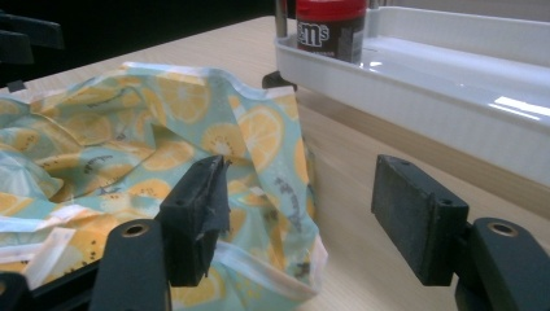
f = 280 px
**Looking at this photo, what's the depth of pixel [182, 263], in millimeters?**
Approx. 71 millimeters

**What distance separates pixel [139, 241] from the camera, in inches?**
Approx. 2.4 inches

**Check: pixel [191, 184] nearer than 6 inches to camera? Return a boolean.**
True

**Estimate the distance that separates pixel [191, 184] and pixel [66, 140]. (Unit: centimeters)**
Approx. 25.2 centimeters

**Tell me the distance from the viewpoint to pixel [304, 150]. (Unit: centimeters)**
Approx. 15.5 centimeters

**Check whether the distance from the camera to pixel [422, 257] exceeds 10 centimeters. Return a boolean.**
False

